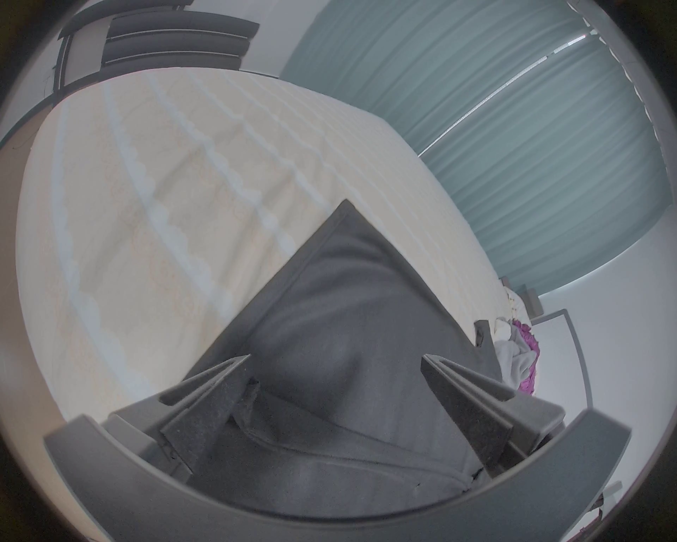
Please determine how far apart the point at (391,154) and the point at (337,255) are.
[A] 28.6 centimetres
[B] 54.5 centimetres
[B]

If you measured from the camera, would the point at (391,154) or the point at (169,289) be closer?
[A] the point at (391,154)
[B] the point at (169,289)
[B]

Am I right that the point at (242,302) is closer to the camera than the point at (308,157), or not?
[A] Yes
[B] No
[A]

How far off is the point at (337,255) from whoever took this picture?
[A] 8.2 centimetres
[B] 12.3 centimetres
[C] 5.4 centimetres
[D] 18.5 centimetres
[D]

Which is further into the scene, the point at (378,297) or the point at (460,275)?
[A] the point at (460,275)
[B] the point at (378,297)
[A]

